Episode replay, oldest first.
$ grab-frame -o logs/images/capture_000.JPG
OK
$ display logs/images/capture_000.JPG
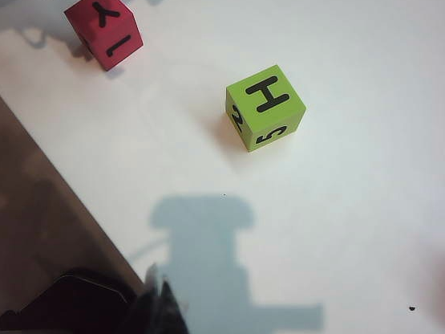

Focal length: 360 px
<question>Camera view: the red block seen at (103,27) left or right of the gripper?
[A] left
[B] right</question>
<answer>A</answer>
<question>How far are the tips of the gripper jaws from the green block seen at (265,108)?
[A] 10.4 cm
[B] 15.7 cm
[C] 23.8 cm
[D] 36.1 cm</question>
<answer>C</answer>
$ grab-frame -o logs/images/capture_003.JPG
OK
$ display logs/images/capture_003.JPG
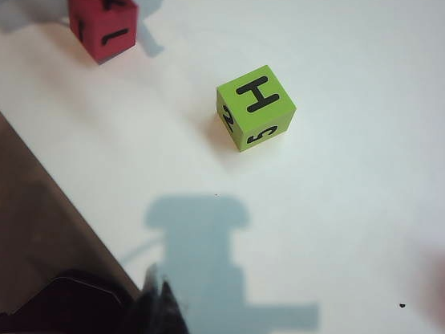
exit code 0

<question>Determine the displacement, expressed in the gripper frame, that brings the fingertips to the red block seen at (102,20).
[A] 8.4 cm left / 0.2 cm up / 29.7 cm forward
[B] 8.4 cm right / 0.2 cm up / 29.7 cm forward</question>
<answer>A</answer>
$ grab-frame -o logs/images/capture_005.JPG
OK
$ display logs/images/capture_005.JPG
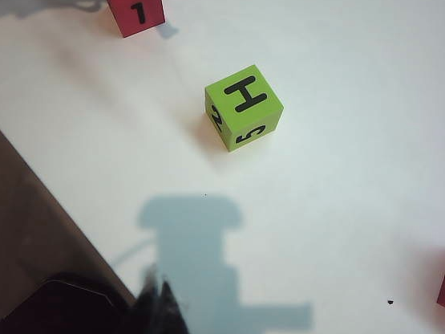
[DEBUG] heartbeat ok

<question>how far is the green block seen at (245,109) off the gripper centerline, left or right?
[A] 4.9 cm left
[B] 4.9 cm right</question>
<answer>B</answer>
